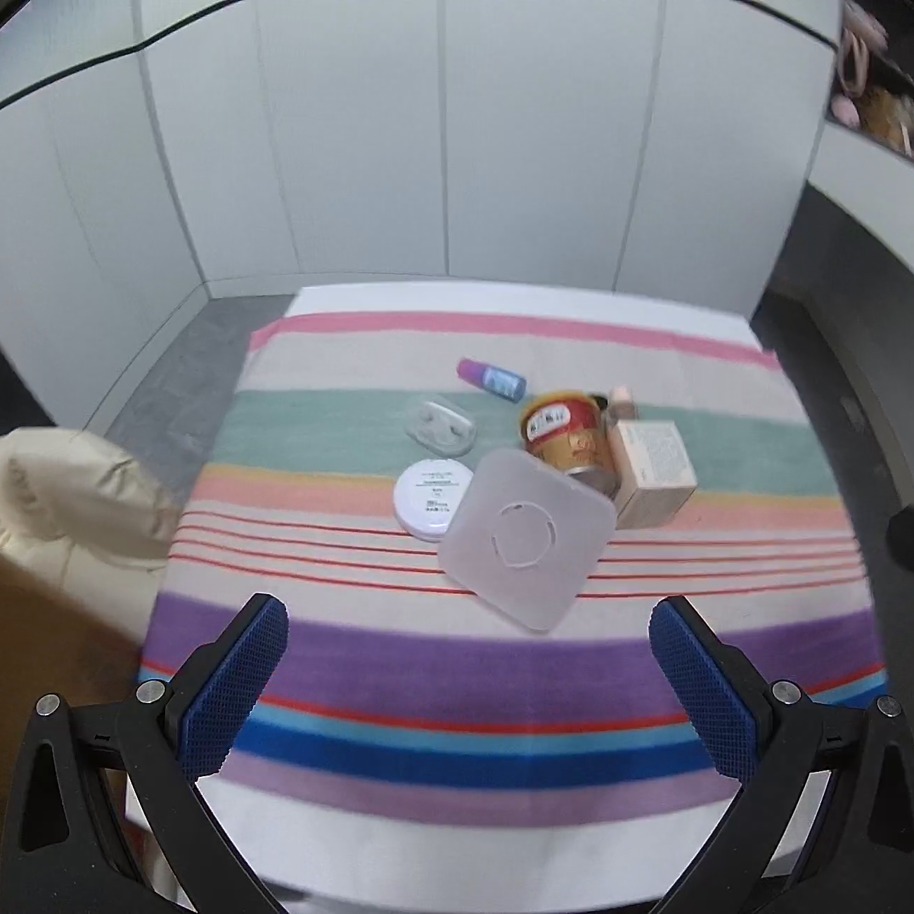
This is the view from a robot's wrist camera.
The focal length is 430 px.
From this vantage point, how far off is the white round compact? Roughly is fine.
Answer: 27 centimetres
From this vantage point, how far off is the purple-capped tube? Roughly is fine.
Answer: 33 centimetres
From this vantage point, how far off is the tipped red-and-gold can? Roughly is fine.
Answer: 25 centimetres
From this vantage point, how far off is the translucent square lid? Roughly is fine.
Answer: 22 centimetres
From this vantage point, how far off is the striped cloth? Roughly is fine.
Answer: 23 centimetres
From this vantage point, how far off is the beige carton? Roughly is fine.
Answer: 24 centimetres
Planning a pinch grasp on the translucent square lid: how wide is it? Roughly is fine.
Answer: 8 centimetres
